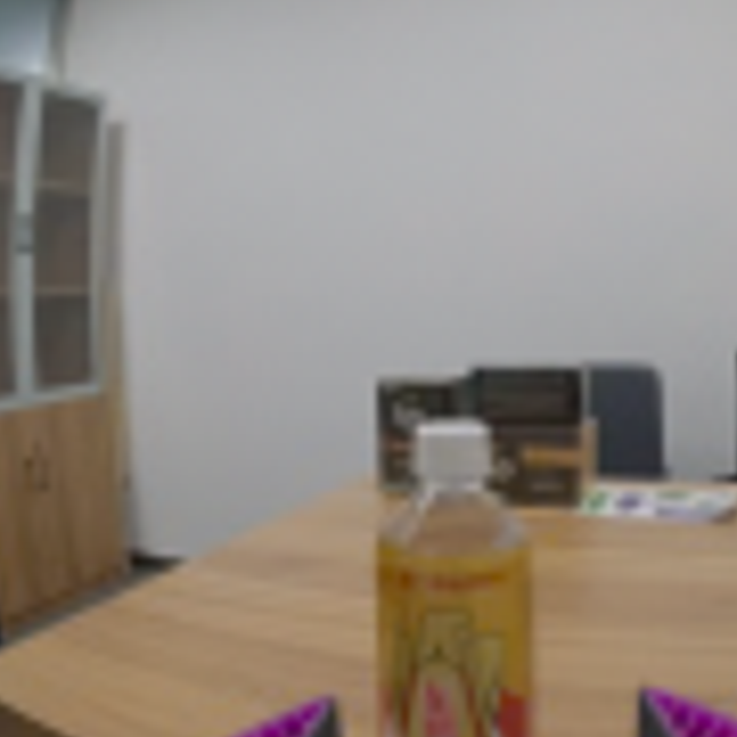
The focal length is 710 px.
I'd like to know the distance between the spot at (176, 577) and the wooden cabinet at (20, 331). No need to be exact.
=> I'd say 177 cm.
which of the spot at (176, 577) and the spot at (4, 495) does the camera see from farther away
=> The spot at (4, 495) is the farther one.
Give me the range from the camera to the wooden cabinet at (20, 331). No need to be exact.
=> Depth: 209 cm.
How far away does the spot at (45, 339) sit from the point where this was shot? No need to be exact.
=> It's 221 cm away.
Relative to the camera, is the spot at (12, 405) nearer than the spot at (94, 626)? (Y/N)
=> N
